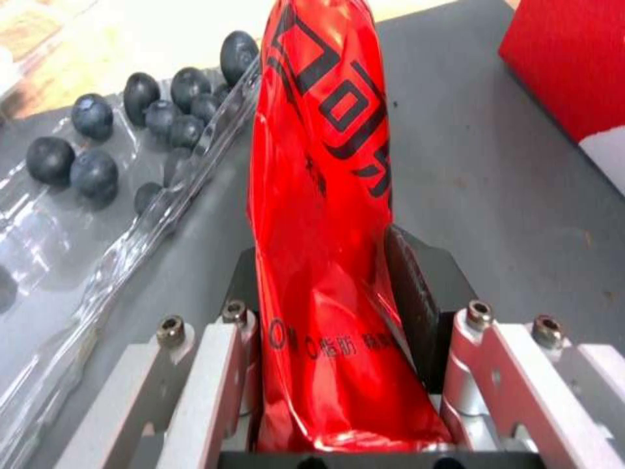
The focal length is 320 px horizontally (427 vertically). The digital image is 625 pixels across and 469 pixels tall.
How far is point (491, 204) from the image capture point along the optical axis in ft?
0.50

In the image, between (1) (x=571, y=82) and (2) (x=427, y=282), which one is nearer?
(2) (x=427, y=282)

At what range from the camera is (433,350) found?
88 mm

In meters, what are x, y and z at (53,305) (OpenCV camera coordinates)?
(-0.102, 0.021, 0.123)

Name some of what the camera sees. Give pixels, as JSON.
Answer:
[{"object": "red wrapper", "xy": [325, 183]}]

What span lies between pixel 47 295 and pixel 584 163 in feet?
0.85

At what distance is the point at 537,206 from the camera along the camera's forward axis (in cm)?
15.3

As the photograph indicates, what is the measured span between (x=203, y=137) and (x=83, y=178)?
5.7cm

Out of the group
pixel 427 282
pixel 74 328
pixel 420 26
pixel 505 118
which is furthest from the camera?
pixel 420 26

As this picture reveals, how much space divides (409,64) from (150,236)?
167mm

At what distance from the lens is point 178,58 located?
0.653ft

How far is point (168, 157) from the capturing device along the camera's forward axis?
138 mm

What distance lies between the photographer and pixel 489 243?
14.4 cm

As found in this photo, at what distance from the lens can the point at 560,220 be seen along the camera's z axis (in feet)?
0.49

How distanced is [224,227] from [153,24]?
14.4 centimetres

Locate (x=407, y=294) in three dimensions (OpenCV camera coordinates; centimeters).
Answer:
(3.0, 1.5, 10.3)

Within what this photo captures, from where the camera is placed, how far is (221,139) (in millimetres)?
145

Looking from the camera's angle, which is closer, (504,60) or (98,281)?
(98,281)
